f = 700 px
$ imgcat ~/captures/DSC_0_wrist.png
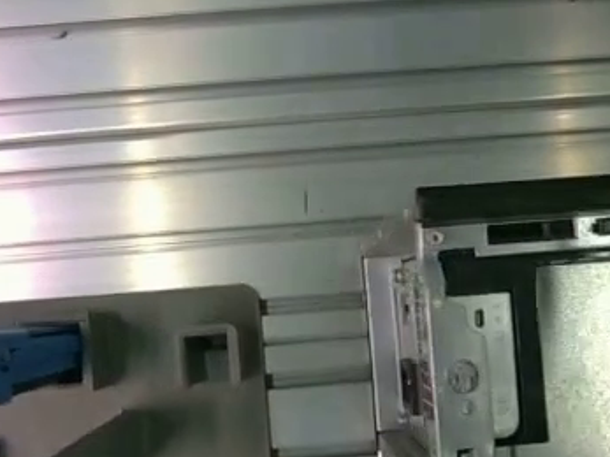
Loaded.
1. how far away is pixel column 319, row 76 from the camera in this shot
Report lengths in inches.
15.2
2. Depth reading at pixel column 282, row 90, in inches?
15.2
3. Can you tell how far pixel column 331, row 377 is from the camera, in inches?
14.5
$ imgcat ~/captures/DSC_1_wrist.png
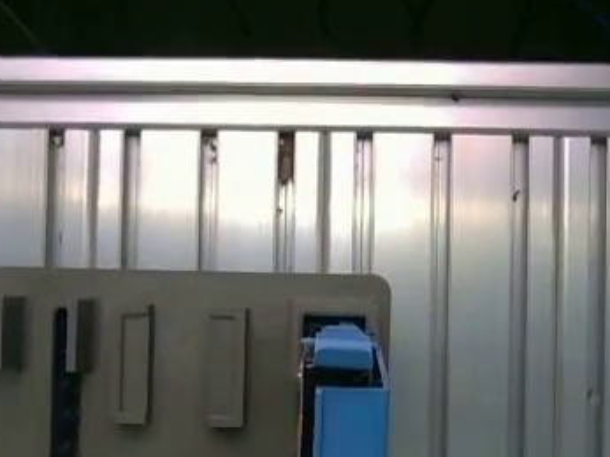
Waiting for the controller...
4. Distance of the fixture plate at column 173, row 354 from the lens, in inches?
13.5
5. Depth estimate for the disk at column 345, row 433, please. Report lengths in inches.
7.5
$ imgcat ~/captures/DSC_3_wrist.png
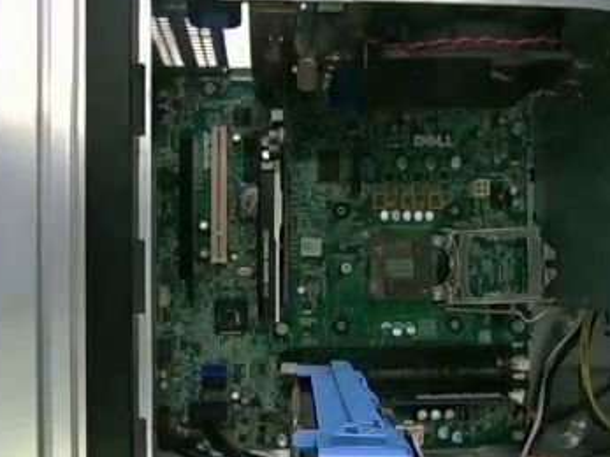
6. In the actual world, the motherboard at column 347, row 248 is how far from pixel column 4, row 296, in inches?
9.1
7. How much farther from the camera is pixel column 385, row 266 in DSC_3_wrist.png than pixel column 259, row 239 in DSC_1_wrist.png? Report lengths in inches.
3.9
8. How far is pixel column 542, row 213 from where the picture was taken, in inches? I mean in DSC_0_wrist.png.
8.3
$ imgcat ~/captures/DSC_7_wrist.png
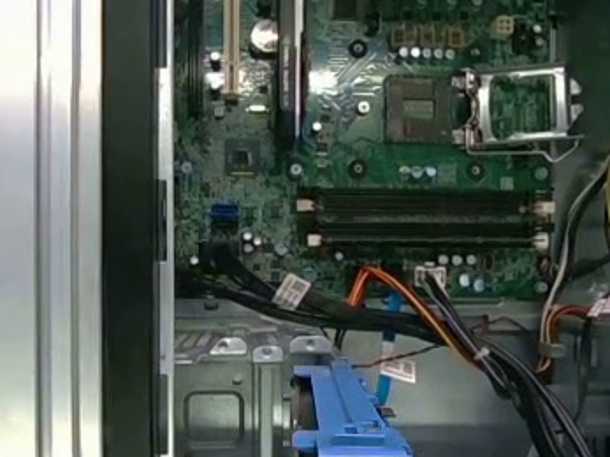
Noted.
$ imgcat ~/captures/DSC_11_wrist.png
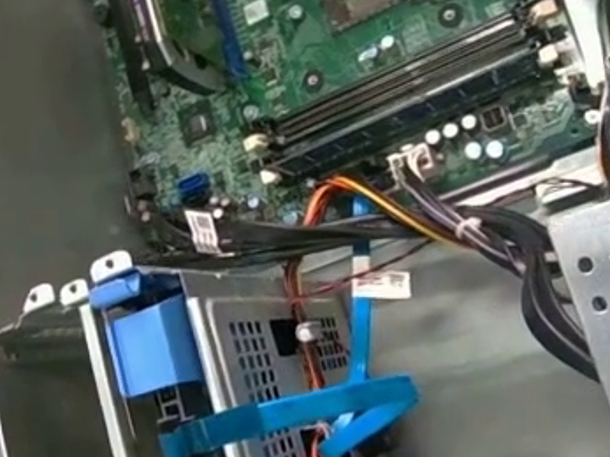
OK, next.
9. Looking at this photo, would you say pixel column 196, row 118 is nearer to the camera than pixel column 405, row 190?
no
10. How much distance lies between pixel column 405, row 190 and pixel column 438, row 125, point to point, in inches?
1.5
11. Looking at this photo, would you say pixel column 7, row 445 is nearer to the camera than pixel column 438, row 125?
yes
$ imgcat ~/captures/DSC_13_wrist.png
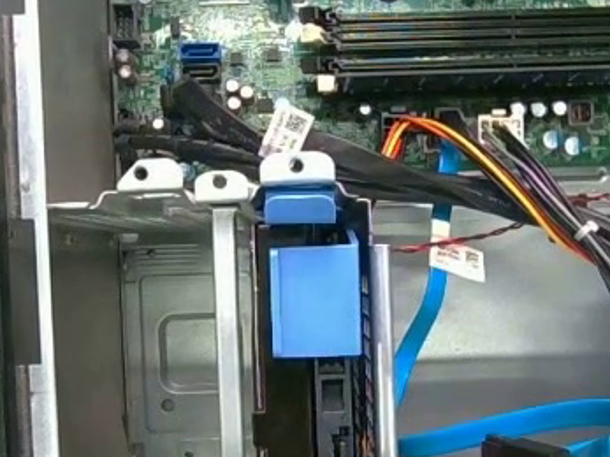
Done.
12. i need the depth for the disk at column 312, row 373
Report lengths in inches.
6.6
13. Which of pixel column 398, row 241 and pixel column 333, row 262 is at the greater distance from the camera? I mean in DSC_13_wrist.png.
pixel column 398, row 241
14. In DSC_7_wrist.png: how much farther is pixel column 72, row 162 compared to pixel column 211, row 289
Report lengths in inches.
2.5
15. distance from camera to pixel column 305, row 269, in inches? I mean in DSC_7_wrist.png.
16.8
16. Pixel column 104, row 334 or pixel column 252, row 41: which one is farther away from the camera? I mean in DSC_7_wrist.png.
pixel column 252, row 41
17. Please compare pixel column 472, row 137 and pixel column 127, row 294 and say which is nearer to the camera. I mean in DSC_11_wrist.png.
pixel column 127, row 294
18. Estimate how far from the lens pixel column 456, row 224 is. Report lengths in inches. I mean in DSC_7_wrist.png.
17.1
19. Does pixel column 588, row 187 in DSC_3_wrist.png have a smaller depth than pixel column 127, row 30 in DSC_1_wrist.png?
yes
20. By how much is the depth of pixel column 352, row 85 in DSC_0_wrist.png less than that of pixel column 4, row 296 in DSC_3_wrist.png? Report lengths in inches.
3.0
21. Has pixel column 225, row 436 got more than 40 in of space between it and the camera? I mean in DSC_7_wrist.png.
no
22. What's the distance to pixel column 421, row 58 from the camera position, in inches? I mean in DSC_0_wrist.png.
15.3
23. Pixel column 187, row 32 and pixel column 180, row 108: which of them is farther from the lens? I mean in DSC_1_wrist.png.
pixel column 187, row 32
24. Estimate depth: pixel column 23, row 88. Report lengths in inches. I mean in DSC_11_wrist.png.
13.5
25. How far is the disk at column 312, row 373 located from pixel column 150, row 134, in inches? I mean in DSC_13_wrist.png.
6.2
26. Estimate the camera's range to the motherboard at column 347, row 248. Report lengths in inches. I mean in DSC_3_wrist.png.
18.0
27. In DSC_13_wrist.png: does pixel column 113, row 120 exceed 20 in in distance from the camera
no
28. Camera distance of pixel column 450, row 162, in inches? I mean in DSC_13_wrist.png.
10.7
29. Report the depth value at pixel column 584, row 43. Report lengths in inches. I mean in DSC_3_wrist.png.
14.2
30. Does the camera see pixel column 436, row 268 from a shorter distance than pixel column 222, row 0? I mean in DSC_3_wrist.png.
no
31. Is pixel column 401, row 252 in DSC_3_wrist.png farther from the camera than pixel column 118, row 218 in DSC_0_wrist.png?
yes
